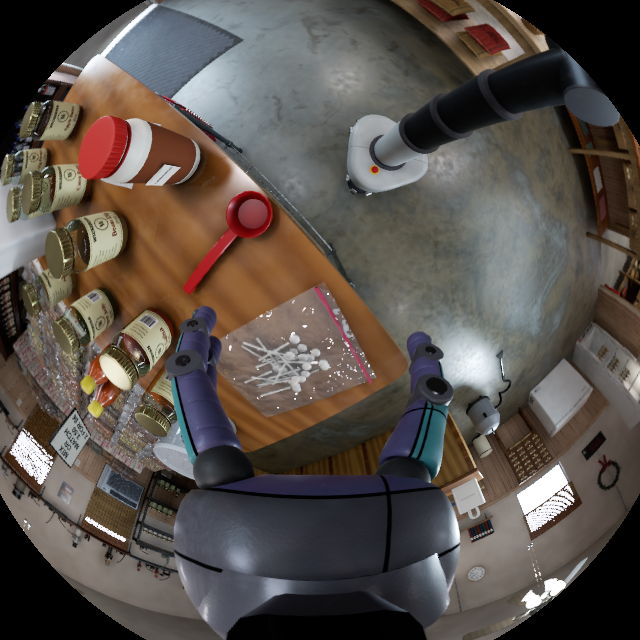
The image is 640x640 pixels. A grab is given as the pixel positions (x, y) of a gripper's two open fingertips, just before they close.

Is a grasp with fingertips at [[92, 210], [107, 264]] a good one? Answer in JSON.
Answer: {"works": true}

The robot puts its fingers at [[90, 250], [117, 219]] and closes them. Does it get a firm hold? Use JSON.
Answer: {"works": false, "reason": "blocked"}

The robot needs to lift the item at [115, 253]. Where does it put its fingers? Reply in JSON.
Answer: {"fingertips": [[98, 207], [108, 264]]}

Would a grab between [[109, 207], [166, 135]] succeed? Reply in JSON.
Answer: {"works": false, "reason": "slips"}

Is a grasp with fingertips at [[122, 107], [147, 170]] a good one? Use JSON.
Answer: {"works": true}

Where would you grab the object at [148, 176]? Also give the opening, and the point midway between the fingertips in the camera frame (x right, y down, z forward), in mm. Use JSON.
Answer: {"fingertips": [[110, 193], [139, 108]], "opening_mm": 79, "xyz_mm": [-165, -142, 88]}

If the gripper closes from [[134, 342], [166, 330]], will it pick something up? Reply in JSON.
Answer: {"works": false, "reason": "blocked"}

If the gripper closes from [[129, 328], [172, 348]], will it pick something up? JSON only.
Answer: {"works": false, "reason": "blocked"}

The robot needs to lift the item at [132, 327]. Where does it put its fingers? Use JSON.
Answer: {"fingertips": [[135, 314], [167, 356]]}

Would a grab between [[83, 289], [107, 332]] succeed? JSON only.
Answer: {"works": true}

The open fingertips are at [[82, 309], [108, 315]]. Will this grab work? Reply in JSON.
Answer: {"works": false, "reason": "blocked"}

